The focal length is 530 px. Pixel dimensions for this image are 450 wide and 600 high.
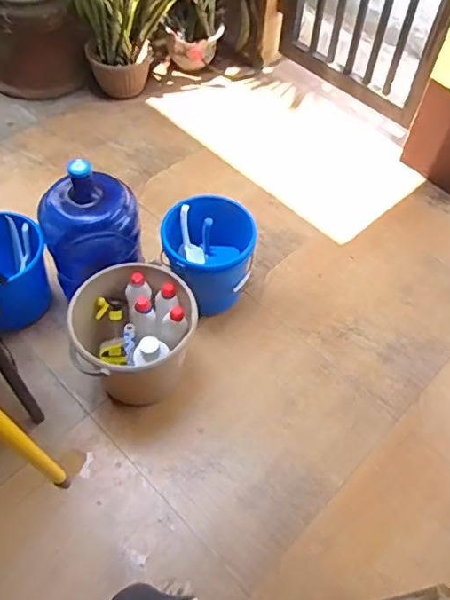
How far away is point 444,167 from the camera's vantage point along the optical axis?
1998 mm

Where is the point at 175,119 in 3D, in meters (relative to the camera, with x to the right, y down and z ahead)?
(-0.211, -0.768, 2.234)

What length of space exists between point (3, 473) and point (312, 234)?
3.971 ft

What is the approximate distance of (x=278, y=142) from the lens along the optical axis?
219.6 cm

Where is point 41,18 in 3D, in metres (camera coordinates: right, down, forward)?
(-0.674, -1.034, 1.931)

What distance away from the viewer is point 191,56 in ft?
7.58

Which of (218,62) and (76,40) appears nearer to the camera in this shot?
(76,40)

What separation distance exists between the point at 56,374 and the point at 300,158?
1.29 metres

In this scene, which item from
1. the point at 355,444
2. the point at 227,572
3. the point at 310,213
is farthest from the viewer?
the point at 310,213

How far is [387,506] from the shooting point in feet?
4.29

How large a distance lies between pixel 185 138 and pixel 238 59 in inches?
23.91

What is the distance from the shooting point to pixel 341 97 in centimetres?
244.1

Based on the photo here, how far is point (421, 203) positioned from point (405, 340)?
2.160 feet

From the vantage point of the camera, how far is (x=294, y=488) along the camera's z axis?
1.35 metres

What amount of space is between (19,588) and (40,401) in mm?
440

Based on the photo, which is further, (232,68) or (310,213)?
(232,68)

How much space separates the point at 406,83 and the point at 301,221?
2.414 feet

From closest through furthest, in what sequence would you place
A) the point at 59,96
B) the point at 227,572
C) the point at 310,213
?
1. the point at 227,572
2. the point at 310,213
3. the point at 59,96

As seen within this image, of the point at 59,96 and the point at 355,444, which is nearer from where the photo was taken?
the point at 355,444

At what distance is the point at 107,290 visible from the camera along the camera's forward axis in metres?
1.38

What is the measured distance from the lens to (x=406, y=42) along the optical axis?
6.452 feet

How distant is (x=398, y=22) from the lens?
195.1 cm

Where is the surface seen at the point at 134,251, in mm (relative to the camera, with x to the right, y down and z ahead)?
(-254, -137, 1492)
